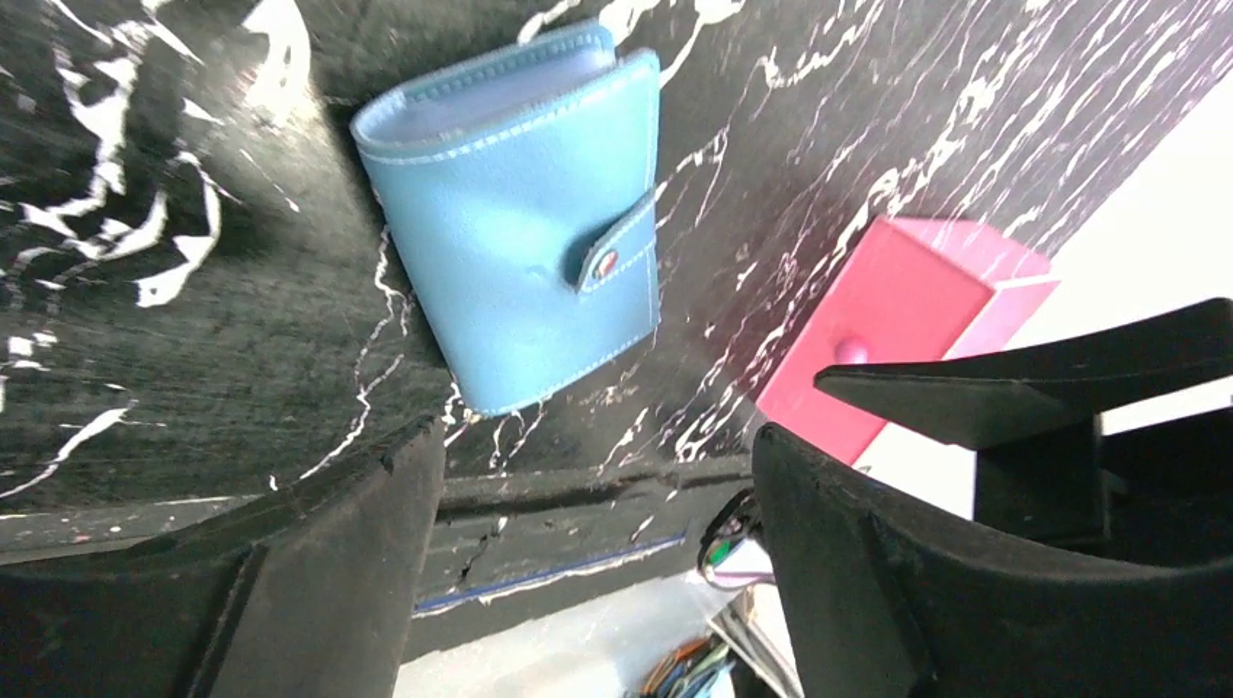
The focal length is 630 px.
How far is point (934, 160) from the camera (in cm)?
35.2
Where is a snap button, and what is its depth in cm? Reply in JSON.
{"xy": [605, 265], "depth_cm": 18.0}
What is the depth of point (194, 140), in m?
0.128
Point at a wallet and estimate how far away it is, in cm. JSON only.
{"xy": [506, 144], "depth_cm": 14.0}
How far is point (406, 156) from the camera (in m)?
0.133
